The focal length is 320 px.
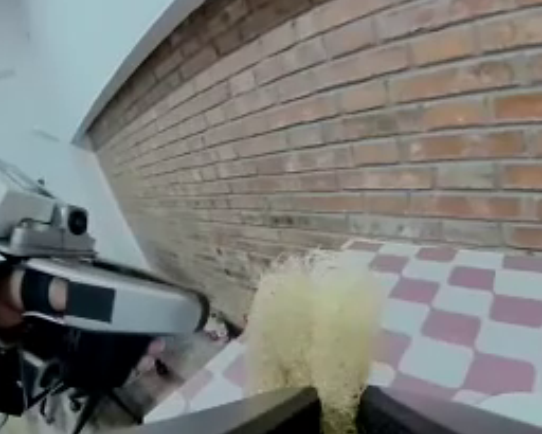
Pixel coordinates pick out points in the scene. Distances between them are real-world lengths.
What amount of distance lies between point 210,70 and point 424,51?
25.95 inches

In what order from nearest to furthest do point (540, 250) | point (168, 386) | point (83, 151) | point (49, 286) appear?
point (49, 286) < point (540, 250) < point (168, 386) < point (83, 151)

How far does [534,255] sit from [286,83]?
65.8 centimetres

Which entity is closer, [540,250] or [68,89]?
[540,250]

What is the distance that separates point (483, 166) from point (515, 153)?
6.2cm

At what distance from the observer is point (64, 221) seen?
211mm

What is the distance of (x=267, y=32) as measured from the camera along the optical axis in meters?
0.713

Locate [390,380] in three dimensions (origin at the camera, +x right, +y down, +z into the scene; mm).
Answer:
(152, 219, 372)

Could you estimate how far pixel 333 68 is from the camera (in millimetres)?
629

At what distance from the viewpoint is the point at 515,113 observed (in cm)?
40.2

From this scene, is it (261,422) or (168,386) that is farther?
(168,386)

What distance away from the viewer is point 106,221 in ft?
8.553

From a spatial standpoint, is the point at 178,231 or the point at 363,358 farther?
the point at 178,231

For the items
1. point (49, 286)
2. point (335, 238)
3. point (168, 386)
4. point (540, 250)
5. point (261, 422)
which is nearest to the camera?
point (261, 422)

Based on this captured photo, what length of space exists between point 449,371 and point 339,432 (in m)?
0.350

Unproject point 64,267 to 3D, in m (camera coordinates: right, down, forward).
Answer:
(-0.116, 0.027, 0.168)

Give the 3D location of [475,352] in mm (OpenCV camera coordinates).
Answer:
(269, 185, 349)

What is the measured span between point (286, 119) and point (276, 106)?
4.4 cm

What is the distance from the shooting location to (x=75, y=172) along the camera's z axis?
2455 millimetres

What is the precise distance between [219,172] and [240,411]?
3.632 feet

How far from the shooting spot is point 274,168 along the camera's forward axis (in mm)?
920

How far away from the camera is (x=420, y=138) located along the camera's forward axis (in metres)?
0.553

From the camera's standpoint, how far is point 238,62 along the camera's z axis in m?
0.835
